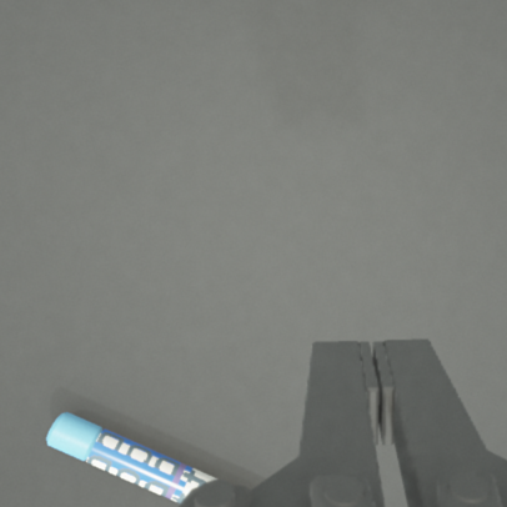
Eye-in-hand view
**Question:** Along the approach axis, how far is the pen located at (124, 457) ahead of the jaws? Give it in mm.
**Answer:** 38mm

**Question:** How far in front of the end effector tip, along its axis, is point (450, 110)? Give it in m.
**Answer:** 0.065m

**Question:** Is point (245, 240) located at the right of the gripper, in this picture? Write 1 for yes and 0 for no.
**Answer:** 0

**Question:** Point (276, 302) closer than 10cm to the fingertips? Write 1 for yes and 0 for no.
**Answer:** 1

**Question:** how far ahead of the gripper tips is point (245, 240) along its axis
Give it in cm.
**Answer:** 5.7cm

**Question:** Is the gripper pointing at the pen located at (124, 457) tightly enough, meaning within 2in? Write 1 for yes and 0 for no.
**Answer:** 0

